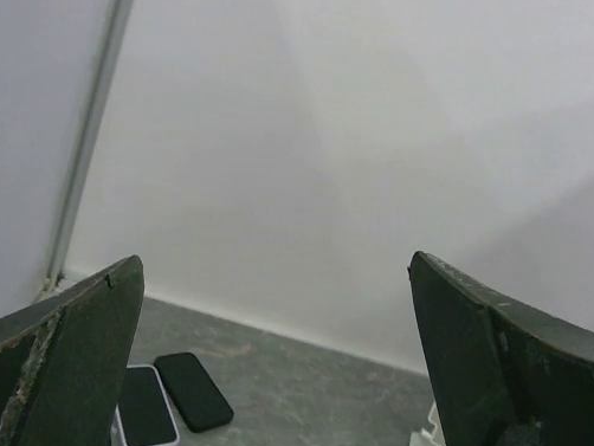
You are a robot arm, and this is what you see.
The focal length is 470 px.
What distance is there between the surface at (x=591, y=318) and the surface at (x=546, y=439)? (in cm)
about 120.8 centimeters
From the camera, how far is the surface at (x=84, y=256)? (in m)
about 0.900 meters
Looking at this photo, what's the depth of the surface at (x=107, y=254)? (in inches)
about 35.6 inches
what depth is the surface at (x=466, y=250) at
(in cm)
about 98.6 centimeters
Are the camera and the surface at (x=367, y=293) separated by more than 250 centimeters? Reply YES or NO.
NO
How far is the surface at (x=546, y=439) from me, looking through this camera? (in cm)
about 7.6 centimeters
